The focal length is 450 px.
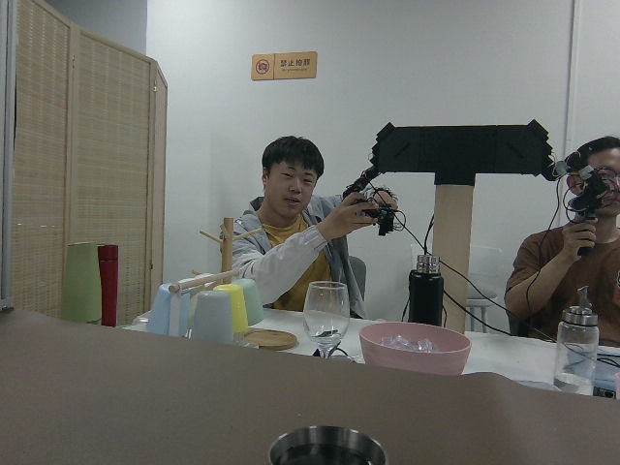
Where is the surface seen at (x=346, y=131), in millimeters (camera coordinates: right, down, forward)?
(201, -584, 2534)

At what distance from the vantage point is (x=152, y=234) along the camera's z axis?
1.996 m

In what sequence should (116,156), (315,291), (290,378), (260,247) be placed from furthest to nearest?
(116,156), (260,247), (315,291), (290,378)

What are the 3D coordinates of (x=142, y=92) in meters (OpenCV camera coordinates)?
(-0.705, -0.599, 1.892)

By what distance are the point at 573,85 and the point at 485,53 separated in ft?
1.495

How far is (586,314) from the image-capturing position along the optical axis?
2.400ft

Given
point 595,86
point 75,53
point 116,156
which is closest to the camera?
point 75,53

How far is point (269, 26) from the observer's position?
8.611 feet

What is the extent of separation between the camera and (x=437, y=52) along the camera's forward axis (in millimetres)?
2392

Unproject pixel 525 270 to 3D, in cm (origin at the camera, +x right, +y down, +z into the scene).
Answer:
(71.9, 12.0, 150.7)

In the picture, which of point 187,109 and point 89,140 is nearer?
point 89,140

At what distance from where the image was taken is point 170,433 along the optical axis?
415 millimetres

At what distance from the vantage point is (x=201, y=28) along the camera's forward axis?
2.741 meters

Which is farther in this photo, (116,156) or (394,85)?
(394,85)

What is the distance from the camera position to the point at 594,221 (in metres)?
1.203

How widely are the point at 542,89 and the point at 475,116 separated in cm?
33.7

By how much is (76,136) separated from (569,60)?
7.431ft

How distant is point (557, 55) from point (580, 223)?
141.6 centimetres

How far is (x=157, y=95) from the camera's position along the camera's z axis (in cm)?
201.6

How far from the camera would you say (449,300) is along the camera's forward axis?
1.162 meters

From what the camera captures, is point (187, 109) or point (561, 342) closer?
point (561, 342)

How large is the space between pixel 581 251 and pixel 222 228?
1.013m

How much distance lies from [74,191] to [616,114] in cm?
243.4
